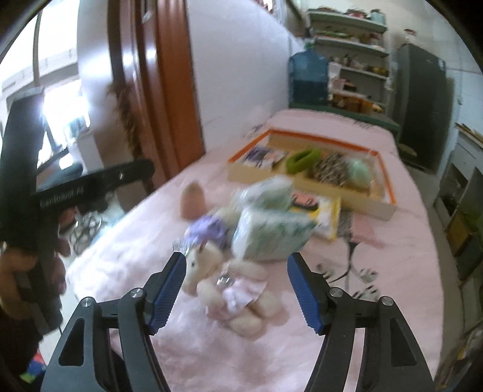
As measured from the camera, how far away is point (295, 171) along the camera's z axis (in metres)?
0.31

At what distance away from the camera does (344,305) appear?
6.3 cm

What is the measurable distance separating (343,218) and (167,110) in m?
0.37

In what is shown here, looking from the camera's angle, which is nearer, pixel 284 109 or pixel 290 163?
pixel 290 163

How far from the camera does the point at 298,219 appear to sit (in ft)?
0.58

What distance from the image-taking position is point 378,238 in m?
0.21

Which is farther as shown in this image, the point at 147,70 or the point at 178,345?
the point at 147,70

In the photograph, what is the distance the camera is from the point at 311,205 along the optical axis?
253 millimetres

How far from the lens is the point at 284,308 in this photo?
0.16 meters

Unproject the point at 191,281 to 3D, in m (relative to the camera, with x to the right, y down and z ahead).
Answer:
(-0.046, 0.073, 0.168)

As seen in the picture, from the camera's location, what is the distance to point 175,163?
39.7 centimetres

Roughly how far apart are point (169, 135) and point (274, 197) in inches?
11.28

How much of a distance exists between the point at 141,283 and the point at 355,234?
280 mm

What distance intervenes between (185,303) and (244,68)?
0.66 metres

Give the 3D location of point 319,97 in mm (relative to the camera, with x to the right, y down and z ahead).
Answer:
(555, -746, 1031)

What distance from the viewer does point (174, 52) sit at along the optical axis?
0.863 ft

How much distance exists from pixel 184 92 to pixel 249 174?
23.0cm

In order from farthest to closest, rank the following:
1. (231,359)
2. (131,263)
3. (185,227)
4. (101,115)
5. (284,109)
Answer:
(284,109)
(101,115)
(185,227)
(131,263)
(231,359)

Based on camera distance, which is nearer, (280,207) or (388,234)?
(280,207)

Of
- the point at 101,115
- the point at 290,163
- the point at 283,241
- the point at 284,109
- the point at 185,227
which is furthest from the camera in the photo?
the point at 284,109

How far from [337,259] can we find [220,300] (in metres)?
0.14

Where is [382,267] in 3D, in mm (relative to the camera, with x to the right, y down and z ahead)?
(180, 77, 172)

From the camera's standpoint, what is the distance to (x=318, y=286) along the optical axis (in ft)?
0.26
